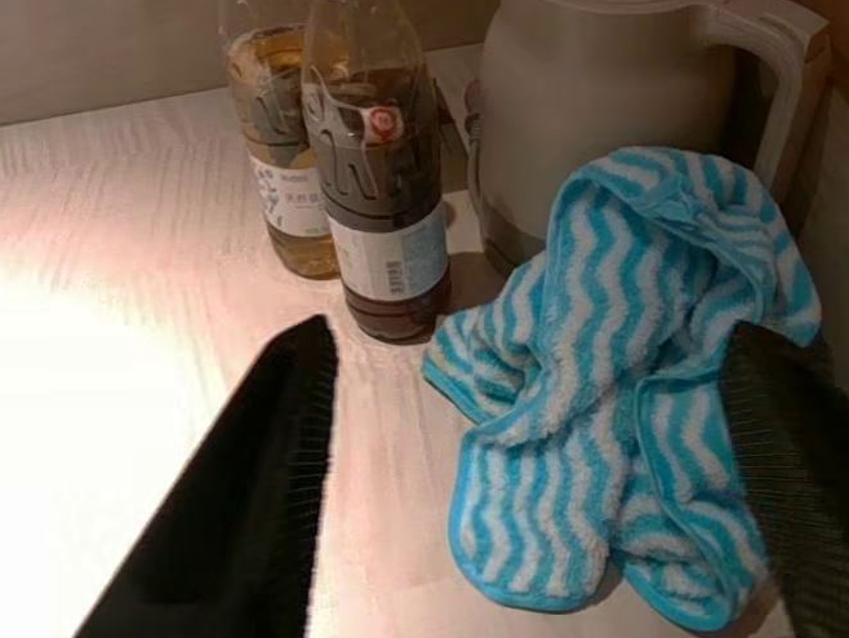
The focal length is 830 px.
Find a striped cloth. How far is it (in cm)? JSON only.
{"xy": [574, 366], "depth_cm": 38.4}
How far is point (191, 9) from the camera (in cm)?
63.3
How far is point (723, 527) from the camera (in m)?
0.372
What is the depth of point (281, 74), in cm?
43.3
